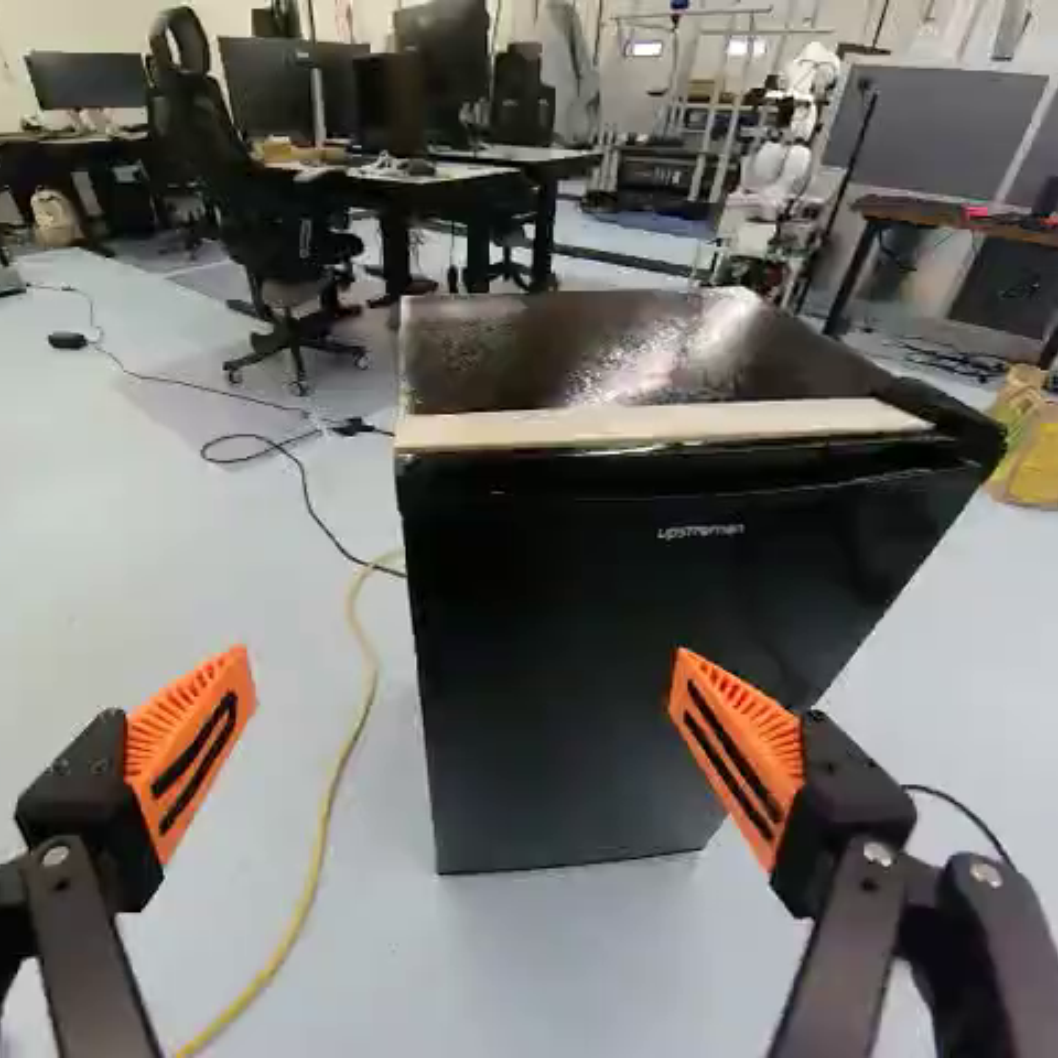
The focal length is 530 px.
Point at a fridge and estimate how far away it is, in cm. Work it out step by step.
Location: (618, 664)
Endpoints: (408, 587), (919, 567)
Size in the image = √((919 − 408)² + (587 − 567)²) = 511 px
True size ≈ 45.8 cm
Depth = focal length × true size / size in the image = 530 × 45.8 / 511 = 47.5 cm
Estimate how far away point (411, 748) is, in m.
1.057
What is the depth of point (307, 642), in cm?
126.0
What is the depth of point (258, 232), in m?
1.952
